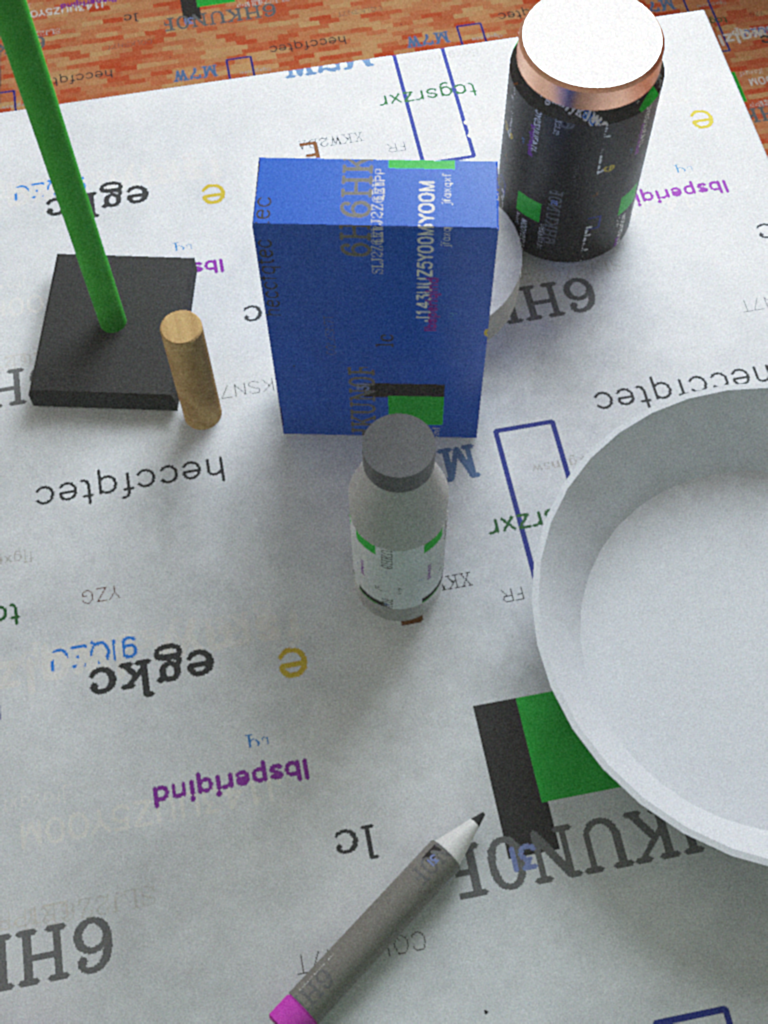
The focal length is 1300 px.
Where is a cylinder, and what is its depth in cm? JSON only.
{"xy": [191, 369], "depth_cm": 63.3}
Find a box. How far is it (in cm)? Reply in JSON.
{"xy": [377, 289], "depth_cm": 56.9}
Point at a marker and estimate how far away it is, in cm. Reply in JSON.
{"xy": [376, 928], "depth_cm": 54.9}
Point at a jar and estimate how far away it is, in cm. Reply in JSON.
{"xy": [578, 124], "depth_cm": 63.2}
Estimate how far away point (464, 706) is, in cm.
61.3
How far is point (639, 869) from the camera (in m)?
0.577
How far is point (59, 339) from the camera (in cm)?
69.4
